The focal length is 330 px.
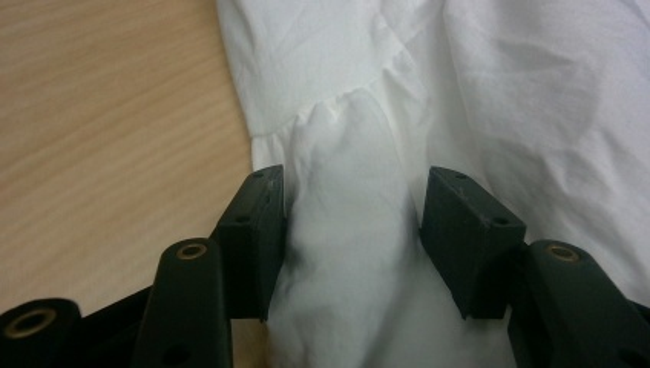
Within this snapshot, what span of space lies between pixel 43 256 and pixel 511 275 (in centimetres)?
13.2

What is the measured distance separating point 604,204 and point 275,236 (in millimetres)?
97

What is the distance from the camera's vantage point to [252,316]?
0.077 m

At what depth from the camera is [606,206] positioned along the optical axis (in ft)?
0.322

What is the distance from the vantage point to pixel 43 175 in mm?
118

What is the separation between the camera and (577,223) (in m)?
0.098

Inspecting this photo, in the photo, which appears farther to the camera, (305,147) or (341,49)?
(341,49)

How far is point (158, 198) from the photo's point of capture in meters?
0.113

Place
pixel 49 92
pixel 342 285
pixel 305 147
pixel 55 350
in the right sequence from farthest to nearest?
pixel 49 92
pixel 305 147
pixel 342 285
pixel 55 350

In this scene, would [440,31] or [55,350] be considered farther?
[440,31]

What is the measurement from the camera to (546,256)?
6.5 centimetres

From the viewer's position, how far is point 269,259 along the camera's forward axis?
0.265ft

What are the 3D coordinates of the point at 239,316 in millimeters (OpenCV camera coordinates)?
(-20, 31, 77)

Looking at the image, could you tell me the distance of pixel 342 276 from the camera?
0.088m

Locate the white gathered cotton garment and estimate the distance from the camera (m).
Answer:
(474, 92), 0.129 m

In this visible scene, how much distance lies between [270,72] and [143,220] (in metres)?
0.072

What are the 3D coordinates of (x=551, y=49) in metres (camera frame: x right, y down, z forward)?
(0.096, -0.057, 0.140)

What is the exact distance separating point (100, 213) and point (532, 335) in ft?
0.412
